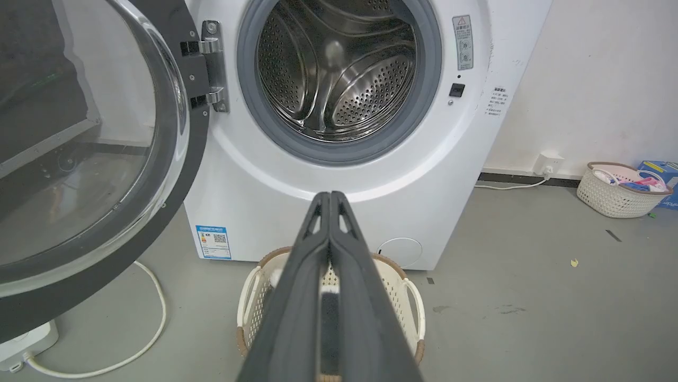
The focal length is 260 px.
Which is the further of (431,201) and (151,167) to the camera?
(431,201)

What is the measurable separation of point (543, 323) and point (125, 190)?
89.4 cm

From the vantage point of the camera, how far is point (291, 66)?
740 millimetres

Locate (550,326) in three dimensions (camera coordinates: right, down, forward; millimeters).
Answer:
(521, 342, 603)

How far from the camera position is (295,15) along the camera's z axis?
662 mm

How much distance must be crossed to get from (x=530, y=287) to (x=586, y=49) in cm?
86.5

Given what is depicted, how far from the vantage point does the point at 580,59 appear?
886 mm

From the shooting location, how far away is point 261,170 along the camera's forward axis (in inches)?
20.40

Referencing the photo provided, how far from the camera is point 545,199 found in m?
1.087

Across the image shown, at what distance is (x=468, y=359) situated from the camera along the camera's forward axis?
529 millimetres

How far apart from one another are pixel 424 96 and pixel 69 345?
0.821 m

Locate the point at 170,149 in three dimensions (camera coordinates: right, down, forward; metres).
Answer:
(-0.204, -0.044, 0.312)

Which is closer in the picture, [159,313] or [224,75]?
[224,75]

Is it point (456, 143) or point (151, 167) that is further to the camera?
point (456, 143)

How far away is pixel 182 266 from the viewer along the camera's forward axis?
647mm

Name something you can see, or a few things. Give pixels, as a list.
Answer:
- door (90, 148)

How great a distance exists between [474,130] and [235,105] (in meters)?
0.428

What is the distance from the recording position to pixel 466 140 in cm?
47.1
